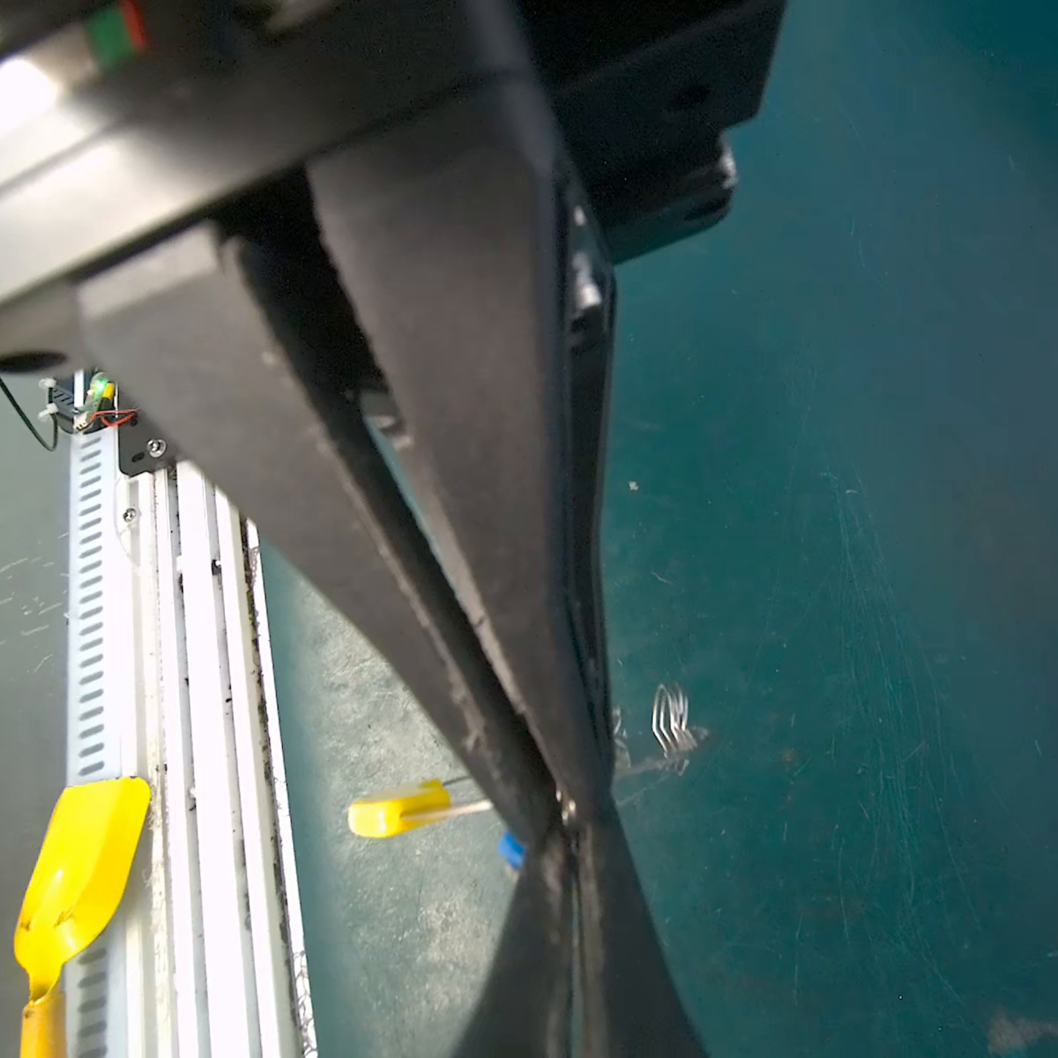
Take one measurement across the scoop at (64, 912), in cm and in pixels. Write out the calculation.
Physical size ≈ 4.9 cm
Opposite edges: (24, 898), (107, 927)
Apparent size = √((107 - 24)² + (927 - 898)²) = 88 px
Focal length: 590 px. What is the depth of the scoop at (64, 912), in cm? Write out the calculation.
Distance from the camera = focal length × physical size / apparent size = 590 × 4.9 / 88 = 32.9 cm
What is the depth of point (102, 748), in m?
0.39
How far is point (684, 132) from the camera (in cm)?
7.9
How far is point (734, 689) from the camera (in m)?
0.33
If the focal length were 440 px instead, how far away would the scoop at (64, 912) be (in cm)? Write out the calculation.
Distance from the camera = focal length × physical size / apparent size = 440 × 4.9 / 88 = 24.5 cm
